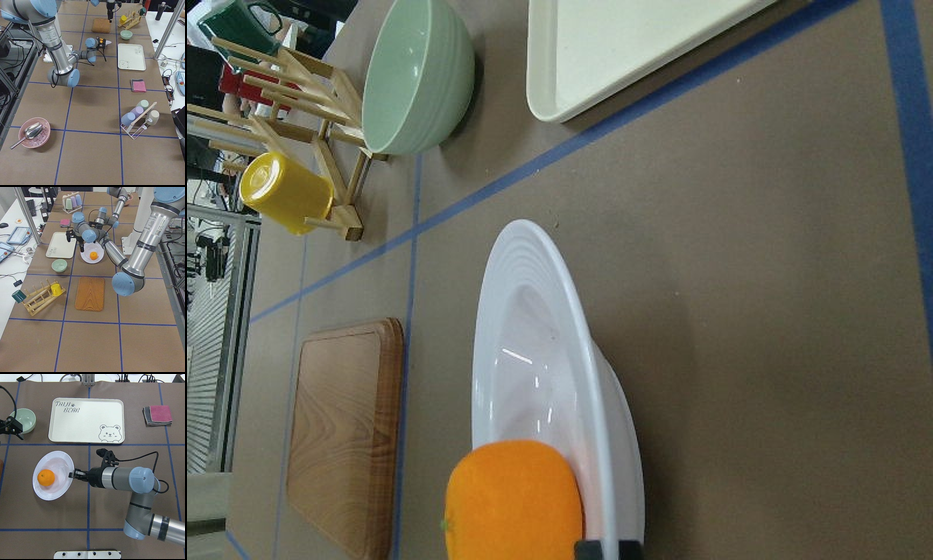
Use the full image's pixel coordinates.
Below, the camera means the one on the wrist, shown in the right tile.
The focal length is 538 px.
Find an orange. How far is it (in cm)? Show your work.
Position in the image: (514, 503)
Edges: (445, 500), (581, 500)
Apparent size = 581 − 445 = 136 px
Actual size ≈ 5.6 cm
Distance = focal length × actual size ÷ apparent size = 538 × 5.6 ÷ 136 = 22.2 cm
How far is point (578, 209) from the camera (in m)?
0.31
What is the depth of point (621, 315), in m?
0.27
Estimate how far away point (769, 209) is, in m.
0.21
